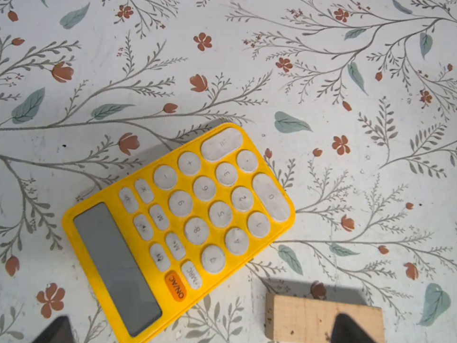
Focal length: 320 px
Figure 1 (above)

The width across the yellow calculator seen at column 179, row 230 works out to 8.5 cm.
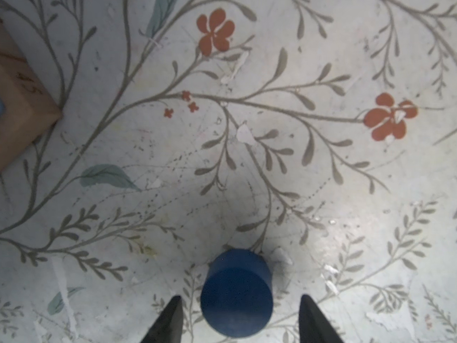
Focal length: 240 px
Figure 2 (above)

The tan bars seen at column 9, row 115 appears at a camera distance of 9.0 cm.
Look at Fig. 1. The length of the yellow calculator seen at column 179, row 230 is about 14.0 cm.
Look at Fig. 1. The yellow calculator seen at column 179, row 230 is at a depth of 20.6 cm.
